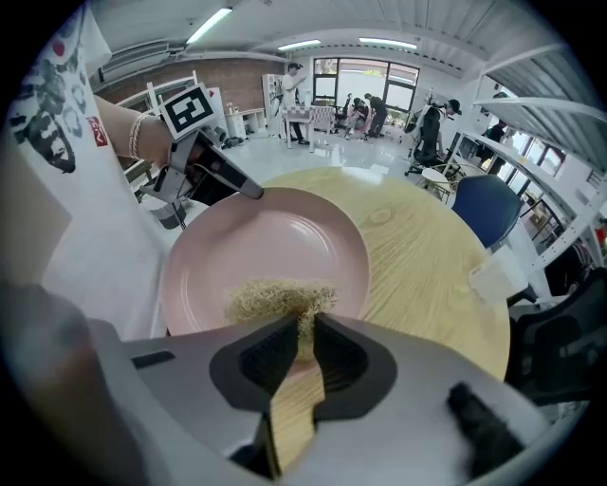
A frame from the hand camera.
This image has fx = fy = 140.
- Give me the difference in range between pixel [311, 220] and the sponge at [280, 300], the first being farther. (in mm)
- 111 millimeters.
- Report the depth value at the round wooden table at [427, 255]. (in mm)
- Roughly 187 millimeters from the viewpoint.
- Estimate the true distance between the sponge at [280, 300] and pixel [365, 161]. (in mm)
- Looks like 2857 millimeters.
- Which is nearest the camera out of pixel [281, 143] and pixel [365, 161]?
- Pixel [365, 161], I think.
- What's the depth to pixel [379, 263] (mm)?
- Close to 182 millimeters.
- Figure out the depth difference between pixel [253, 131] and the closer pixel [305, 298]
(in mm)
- 3749 millimeters farther.
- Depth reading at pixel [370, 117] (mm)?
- It's roughly 2927 millimeters from the lens.
